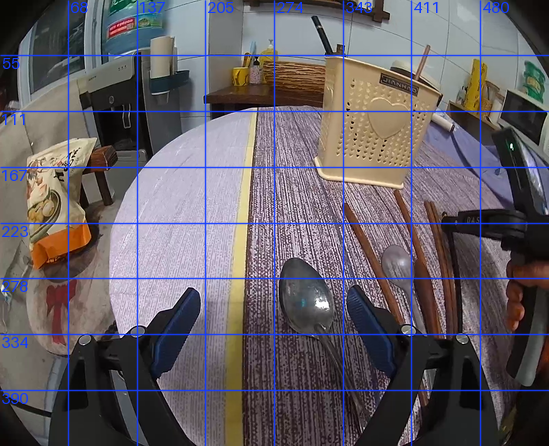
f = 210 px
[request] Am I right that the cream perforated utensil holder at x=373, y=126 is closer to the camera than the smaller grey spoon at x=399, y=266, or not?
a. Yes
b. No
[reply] b
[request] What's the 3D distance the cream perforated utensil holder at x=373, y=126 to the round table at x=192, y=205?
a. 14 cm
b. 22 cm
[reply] b
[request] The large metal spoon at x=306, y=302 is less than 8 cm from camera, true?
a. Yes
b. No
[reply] b
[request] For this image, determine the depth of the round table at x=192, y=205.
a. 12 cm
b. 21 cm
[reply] b
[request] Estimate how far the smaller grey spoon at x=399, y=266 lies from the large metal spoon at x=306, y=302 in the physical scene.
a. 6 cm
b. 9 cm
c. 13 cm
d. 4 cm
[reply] b
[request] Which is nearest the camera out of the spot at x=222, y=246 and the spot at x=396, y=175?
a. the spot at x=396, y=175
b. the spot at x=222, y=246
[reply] b
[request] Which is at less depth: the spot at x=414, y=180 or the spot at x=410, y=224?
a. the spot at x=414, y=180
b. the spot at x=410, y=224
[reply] b
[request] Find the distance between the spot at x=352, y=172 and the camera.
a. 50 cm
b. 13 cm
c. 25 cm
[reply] c
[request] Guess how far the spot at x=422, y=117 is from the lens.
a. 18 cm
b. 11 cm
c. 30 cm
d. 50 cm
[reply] a
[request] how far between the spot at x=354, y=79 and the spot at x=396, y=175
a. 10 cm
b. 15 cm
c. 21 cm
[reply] b
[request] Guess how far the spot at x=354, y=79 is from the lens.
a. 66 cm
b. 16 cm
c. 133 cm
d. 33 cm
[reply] b
